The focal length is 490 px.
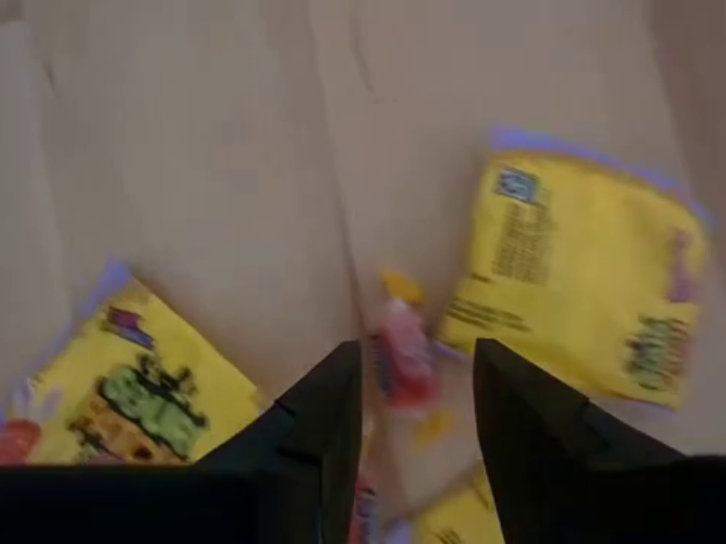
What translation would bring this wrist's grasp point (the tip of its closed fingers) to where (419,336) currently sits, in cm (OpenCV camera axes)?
(0.8, 0.2, 4.9)

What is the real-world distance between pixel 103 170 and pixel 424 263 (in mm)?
108

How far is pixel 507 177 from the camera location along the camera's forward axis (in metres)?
0.15

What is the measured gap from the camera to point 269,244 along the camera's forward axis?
0.16 m

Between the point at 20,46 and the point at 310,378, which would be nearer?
the point at 310,378

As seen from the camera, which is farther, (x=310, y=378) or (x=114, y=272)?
(x=114, y=272)

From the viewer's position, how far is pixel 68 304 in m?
0.16

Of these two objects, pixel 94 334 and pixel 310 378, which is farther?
pixel 94 334

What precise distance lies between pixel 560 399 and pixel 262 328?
104 mm

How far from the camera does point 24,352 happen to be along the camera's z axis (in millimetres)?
155

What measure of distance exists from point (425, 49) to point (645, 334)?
11.3 centimetres

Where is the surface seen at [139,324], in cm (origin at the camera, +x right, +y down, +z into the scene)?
(-6.7, 1.6, 14.7)

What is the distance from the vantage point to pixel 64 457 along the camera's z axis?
0.470 feet

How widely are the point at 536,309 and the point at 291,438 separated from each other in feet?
0.34

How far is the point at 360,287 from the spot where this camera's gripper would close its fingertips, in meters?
0.05

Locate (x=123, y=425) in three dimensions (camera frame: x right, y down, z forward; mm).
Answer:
(-71, 45, 144)

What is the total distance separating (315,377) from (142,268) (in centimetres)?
9.7

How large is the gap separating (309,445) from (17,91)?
0.535 feet

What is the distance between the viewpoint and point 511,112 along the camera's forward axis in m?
0.16

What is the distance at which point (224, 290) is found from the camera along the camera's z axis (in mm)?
157

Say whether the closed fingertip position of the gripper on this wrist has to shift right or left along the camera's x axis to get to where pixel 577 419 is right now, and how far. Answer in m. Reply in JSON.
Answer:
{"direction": "right", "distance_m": 0.020}

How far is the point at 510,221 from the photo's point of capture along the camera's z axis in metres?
0.15

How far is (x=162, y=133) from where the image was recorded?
15.8 centimetres

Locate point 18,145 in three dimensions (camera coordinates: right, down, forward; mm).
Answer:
(-111, -41, 157)

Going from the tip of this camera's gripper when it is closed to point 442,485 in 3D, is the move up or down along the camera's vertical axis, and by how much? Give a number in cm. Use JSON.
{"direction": "down", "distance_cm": 5.0}
